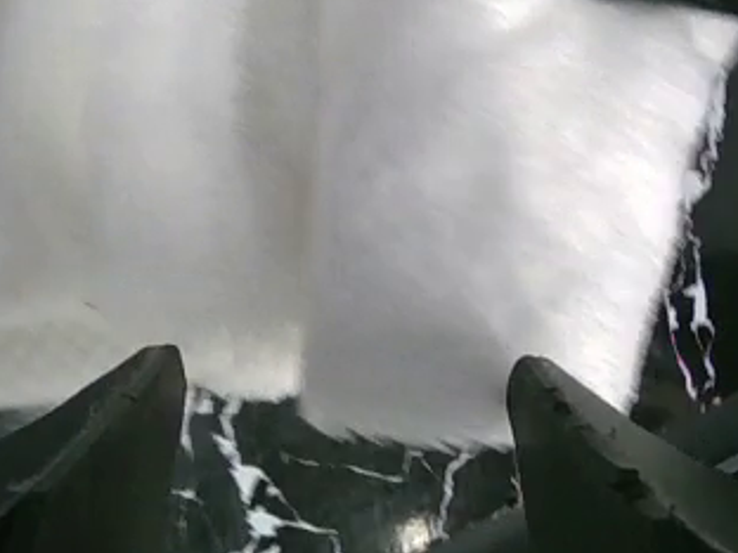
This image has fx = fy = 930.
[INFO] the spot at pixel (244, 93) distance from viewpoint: 7.7 inches
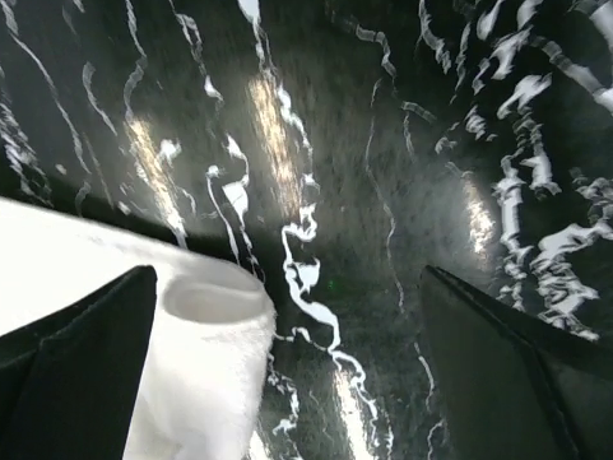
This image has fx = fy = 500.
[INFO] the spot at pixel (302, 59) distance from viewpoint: 9.5 inches
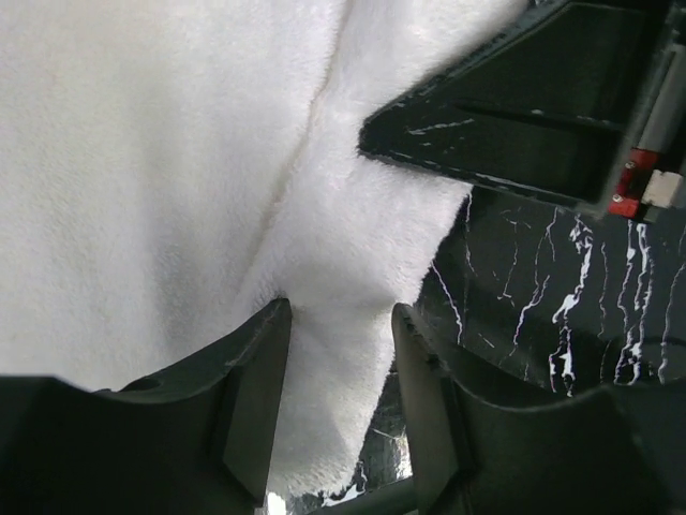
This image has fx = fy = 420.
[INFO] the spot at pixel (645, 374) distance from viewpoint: 11.4 inches
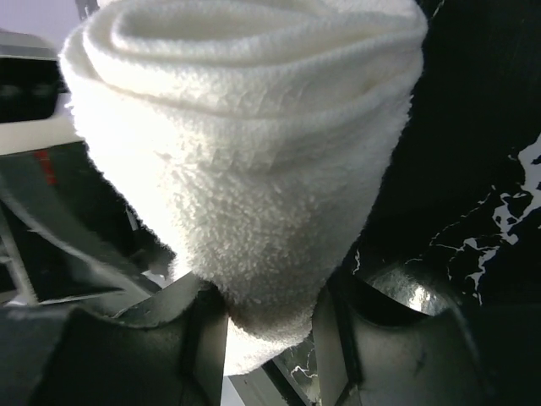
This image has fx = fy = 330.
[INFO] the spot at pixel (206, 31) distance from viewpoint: 2.9 inches
